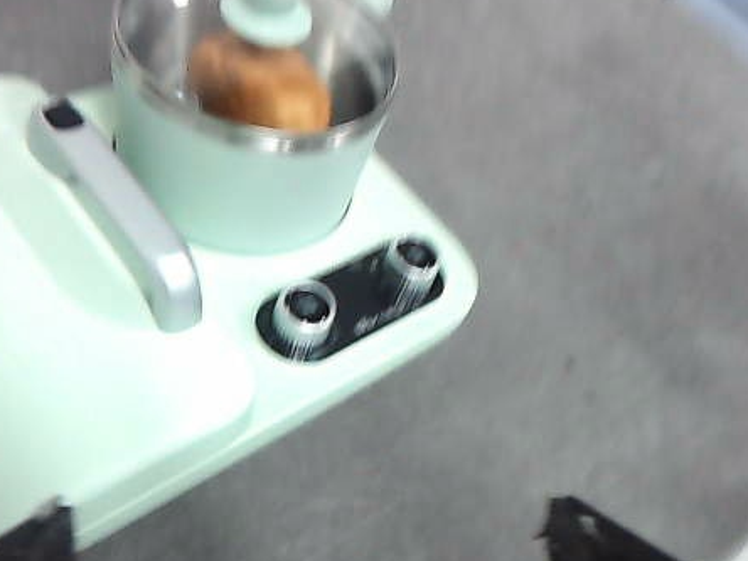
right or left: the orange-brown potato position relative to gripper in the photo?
left
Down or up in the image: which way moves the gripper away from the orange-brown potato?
down
